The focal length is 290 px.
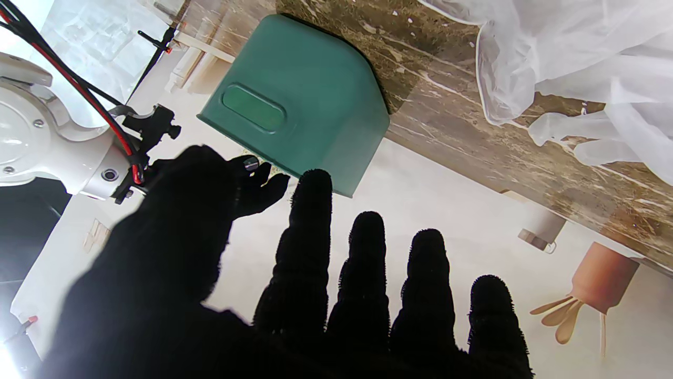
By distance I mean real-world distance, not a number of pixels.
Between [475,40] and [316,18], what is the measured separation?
6.53 inches

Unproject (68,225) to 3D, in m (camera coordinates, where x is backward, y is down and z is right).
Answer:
(-1.024, 0.111, -0.983)

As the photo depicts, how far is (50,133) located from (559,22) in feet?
1.248

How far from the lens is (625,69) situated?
13.5cm

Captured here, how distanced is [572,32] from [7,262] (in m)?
3.329

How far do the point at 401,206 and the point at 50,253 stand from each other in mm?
1290

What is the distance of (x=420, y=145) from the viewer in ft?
1.770

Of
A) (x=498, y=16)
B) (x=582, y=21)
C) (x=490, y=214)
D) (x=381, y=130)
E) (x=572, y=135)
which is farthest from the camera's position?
(x=490, y=214)

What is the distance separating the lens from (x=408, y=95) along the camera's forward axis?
0.341 meters

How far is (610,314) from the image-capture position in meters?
0.452

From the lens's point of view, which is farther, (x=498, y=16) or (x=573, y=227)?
(x=573, y=227)

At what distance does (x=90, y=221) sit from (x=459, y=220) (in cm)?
117.1

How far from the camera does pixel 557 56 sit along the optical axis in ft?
0.427

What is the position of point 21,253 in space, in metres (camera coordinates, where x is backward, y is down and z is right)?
(-2.193, 0.465, -2.491)

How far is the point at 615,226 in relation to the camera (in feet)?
1.155

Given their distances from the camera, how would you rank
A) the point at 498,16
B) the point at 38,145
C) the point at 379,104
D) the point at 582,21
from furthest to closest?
the point at 379,104 > the point at 38,145 > the point at 498,16 > the point at 582,21

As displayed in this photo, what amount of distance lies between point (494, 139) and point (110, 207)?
3.708 ft

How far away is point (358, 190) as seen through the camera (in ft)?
2.207

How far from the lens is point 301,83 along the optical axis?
28.6 cm

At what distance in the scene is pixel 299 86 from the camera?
0.939 ft

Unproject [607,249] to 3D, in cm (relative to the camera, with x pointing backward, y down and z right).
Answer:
(-47.4, 9.2, 44.6)

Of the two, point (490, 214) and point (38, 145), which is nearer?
point (38, 145)

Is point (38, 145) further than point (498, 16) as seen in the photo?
Yes
